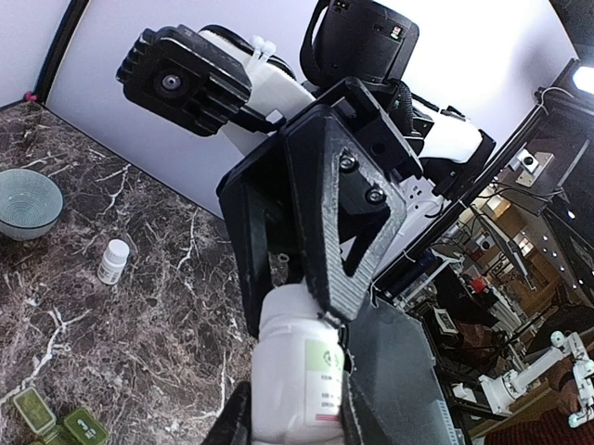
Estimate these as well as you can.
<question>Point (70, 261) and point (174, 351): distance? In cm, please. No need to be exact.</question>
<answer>About 19 cm</answer>
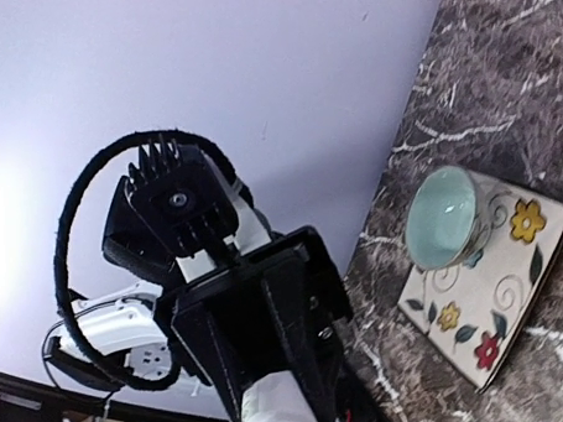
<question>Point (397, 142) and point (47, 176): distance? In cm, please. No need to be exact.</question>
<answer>About 60 cm</answer>
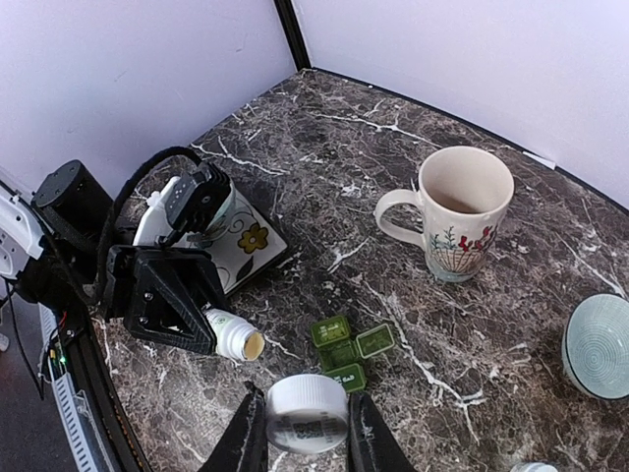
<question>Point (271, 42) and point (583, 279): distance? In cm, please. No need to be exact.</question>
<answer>About 82 cm</answer>
